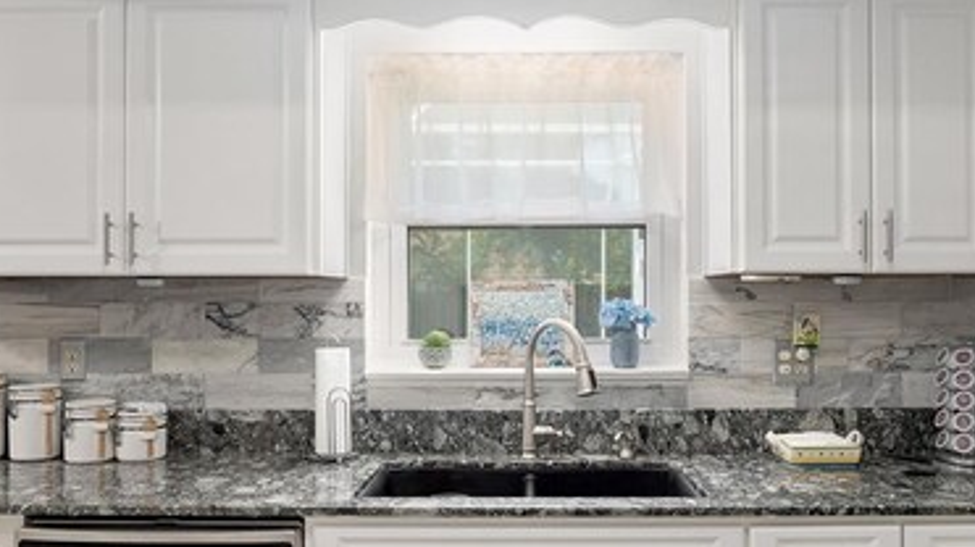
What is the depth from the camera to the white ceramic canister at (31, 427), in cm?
244.9
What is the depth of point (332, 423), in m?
2.412
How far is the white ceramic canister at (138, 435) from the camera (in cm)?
243.6
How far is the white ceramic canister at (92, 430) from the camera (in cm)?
241.6
